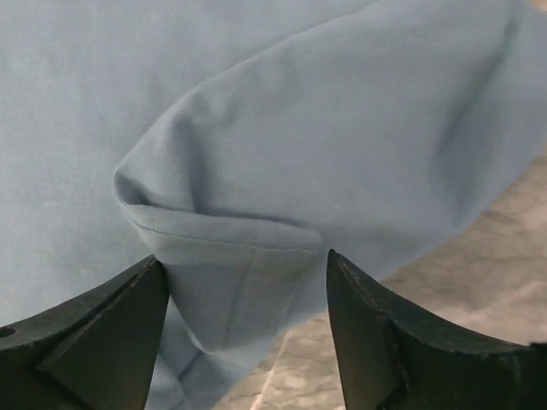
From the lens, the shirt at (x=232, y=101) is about 0.150 m away.
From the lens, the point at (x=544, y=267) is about 0.174 m away.
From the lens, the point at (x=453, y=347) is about 0.064 m away.
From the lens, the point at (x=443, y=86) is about 0.153 m away.
